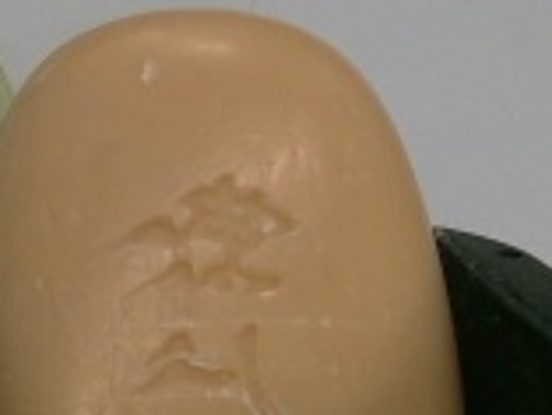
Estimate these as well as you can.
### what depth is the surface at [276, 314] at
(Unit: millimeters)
78 millimeters

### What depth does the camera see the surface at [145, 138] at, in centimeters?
8 centimeters

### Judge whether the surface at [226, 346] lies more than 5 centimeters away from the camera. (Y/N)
Y

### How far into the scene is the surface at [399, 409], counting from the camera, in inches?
3 inches

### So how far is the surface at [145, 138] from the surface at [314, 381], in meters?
0.03 meters

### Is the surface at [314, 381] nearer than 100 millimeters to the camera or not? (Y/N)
Y

